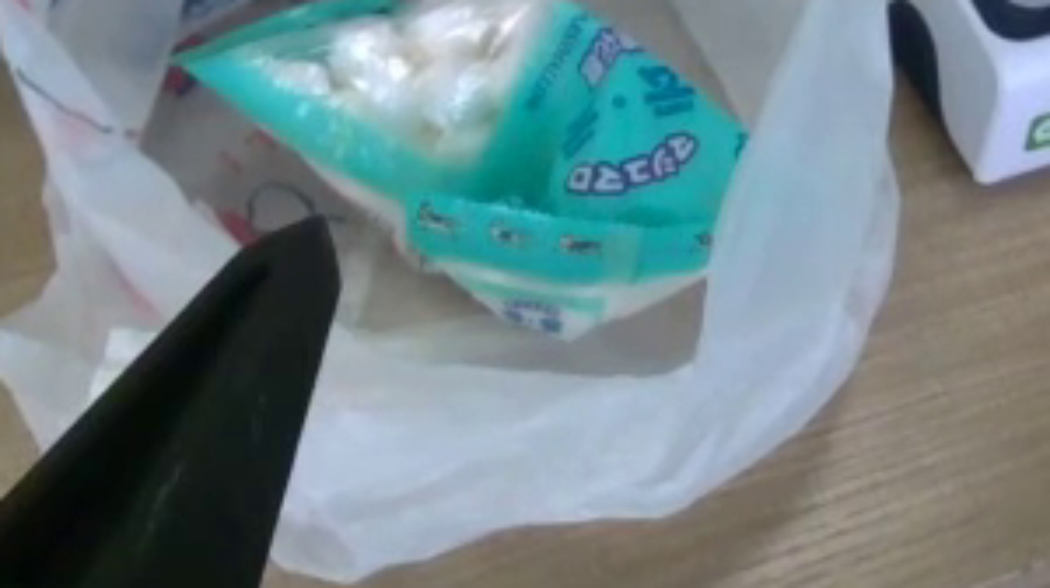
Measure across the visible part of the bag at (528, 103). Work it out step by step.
Actual size ≈ 23.0 cm
Edges: (35, 129), (891, 85)
Size in the image = √((891 - 35)² + (129 - 85)²) = 857 px
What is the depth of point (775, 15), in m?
0.369
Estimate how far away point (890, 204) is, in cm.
34.8
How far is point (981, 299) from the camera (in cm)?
37.4
